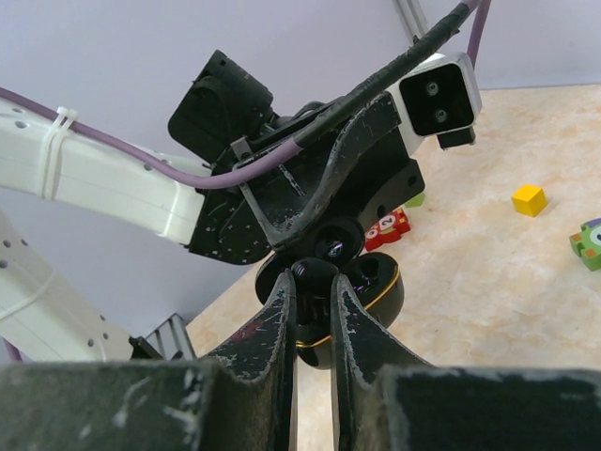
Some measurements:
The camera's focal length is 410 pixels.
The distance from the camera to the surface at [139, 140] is 67.7 cm.
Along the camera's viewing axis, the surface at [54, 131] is 29.8 cm out.
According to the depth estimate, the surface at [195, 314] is 79.3 cm from the camera.
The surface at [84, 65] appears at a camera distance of 62.3 cm.
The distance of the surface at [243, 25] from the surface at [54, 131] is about 49.1 cm.
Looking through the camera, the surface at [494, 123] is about 65.4 cm away.
